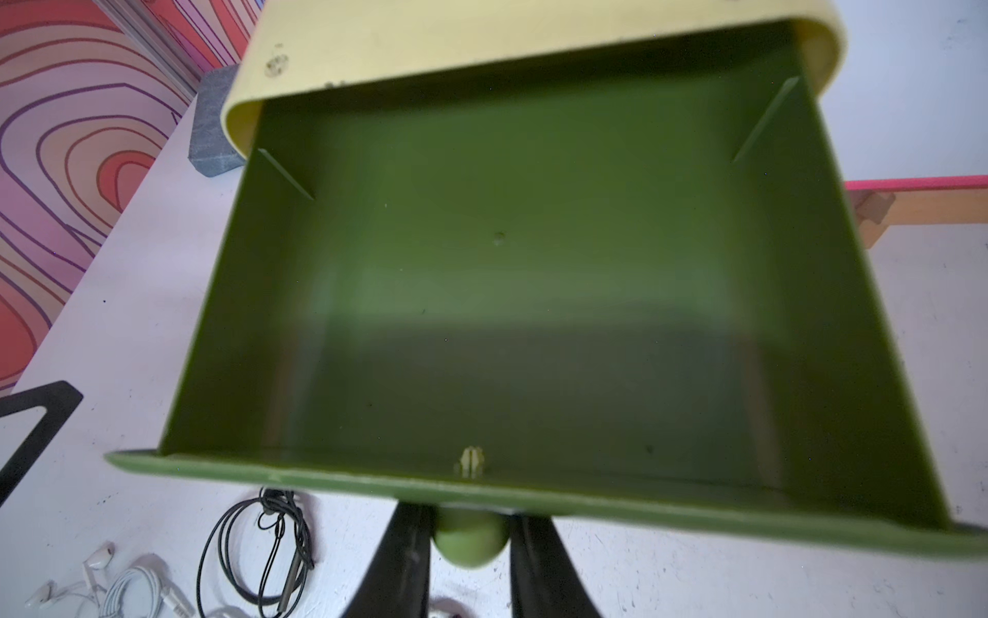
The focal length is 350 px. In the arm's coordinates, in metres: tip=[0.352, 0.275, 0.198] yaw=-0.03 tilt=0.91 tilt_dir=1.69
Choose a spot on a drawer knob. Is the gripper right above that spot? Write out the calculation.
Drawer knob: pixel (470, 534)
Spot straight below the gripper: (479, 505)
Error right in the image ≈ 0.000 m
Error up in the image ≈ -0.005 m
Image right, in the arm's axes = (cos(yaw), sin(yaw)) = (cos(-0.03), sin(-0.03)) = (1.000, -0.030)
Image up, in the arm's axes = (-sin(yaw), cos(yaw)) = (0.030, 1.000)
Move = error right × image right + error up × image up = 0.000 × (1.000, -0.030) + (-0.005) × (0.030, 1.000) = (0.000, -0.005) m
Goal = tip + move = (0.352, 0.275) + (0.000, -0.005) = (0.352, 0.270) m
Length of the move = √(0.000² + (-0.005)²) = 0.005 m
Lined up (within 0.02 m)? 0.005 < 0.02, so yes
